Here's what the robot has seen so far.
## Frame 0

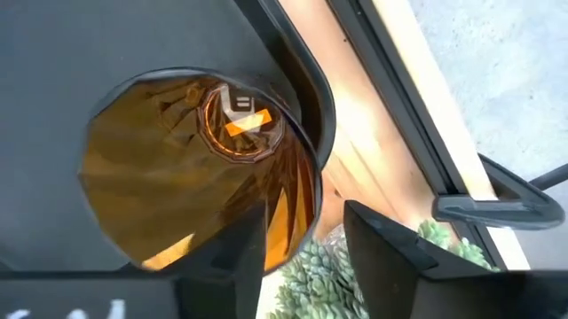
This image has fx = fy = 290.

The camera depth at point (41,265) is 27.4 centimetres.
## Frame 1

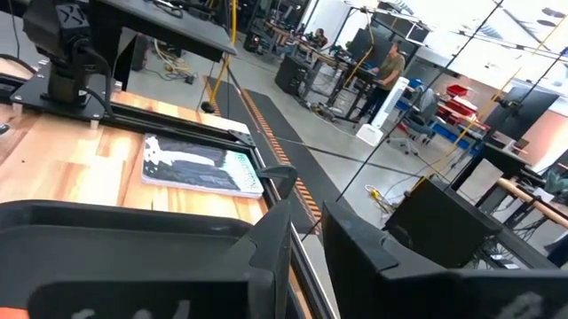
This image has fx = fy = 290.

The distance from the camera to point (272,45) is 532.3 centimetres.
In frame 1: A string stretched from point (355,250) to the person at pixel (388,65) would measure 430.8 centimetres.
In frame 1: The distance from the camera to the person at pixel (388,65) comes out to 390.5 centimetres.
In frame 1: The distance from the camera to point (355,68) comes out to 394.4 centimetres.
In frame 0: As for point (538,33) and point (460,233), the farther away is point (538,33).
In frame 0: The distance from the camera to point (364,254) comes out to 8.7 centimetres.
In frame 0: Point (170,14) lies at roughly 19.2 centimetres from the camera.
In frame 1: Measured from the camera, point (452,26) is 483.7 centimetres away.
